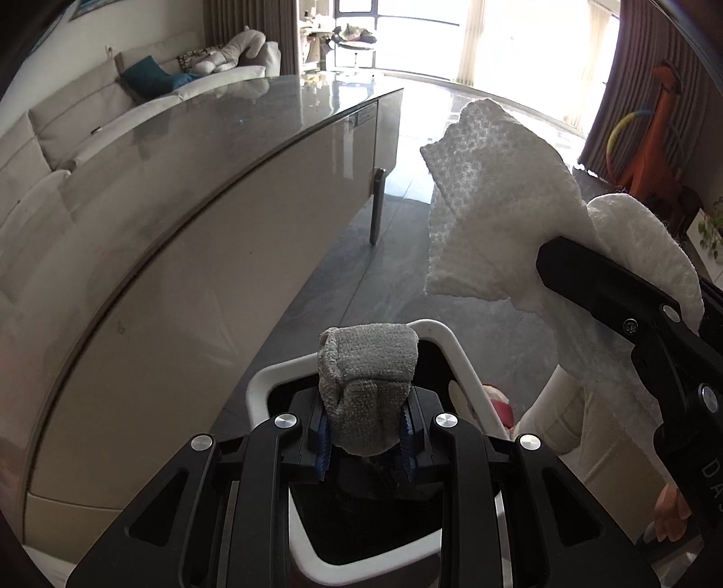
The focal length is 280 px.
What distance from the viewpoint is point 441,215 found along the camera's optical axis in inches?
4.01

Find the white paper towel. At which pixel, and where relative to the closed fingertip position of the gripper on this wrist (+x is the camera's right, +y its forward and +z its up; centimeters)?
[497, 199], offset (4.5, -5.1, 6.9)

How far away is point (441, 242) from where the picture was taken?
0.100m

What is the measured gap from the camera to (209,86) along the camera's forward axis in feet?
3.533

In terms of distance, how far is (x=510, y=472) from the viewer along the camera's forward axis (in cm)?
5.8

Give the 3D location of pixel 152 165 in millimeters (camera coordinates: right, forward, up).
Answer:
(-271, 248, 176)

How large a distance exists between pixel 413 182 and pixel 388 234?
13.95 inches

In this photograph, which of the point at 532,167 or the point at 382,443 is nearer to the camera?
the point at 532,167

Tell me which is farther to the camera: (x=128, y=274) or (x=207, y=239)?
(x=207, y=239)

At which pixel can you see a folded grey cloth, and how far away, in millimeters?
[368,376], 87 millimeters

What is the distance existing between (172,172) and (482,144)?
0.303m

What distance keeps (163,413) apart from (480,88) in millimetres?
4167

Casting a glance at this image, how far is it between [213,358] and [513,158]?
0.313 m

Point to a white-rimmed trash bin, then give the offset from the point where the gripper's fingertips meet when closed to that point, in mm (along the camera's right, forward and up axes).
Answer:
(457, 348), offset (90, 122, -9)

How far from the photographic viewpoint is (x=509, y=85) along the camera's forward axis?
2.376m

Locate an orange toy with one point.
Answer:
[651,149]

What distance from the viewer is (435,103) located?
2070 mm

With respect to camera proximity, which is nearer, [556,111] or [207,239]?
[207,239]

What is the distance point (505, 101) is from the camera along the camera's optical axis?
8.327 ft

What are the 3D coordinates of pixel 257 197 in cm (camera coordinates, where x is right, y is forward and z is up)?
(-10.5, 25.2, 10.6)

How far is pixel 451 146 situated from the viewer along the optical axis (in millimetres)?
94
